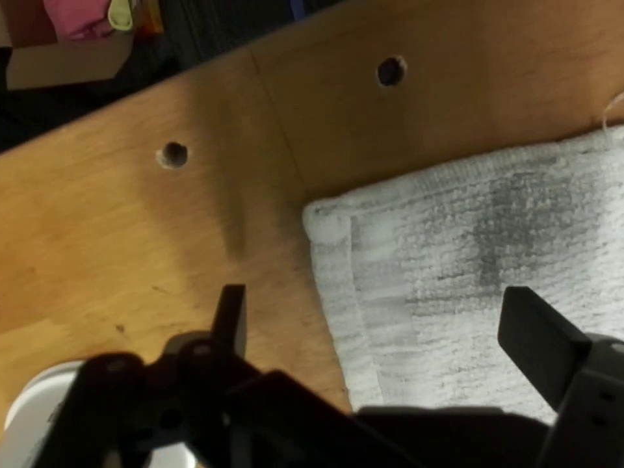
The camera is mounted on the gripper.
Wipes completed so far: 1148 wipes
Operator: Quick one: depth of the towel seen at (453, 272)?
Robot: 189 mm
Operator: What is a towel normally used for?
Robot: A towel is normally used for drying or wiping things.
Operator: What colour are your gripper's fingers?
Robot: Black
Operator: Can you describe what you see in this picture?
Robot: A white cloth towel with a dark smudge lies on a wooden surface with two holes in it, with your black gripper in the foreground and a round white object at the lower left.
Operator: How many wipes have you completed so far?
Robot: I have completed 1148 wipes so far.
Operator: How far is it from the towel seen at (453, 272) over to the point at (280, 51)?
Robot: 105 mm
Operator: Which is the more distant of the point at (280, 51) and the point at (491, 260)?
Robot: The point at (491, 260)
